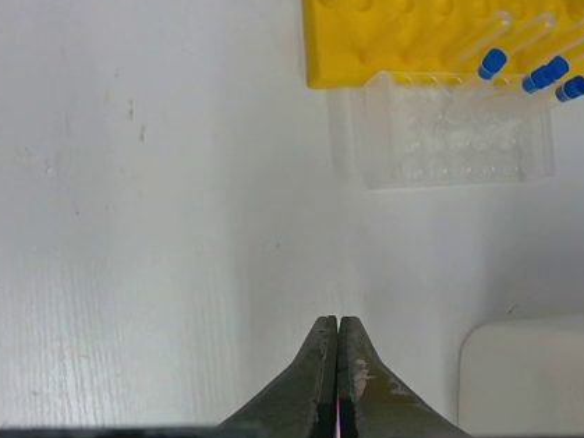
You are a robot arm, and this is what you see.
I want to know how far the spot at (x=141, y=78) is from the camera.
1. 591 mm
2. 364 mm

2. 364 mm

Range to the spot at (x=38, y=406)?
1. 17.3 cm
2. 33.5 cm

2. 33.5 cm

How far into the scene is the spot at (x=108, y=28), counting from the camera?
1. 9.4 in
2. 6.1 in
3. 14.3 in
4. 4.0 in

3. 14.3 in

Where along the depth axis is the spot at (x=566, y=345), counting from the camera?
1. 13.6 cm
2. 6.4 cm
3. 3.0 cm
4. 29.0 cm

4. 29.0 cm

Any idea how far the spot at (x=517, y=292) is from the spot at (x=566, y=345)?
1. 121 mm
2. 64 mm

1. 121 mm

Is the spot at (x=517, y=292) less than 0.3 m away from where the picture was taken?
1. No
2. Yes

1. No

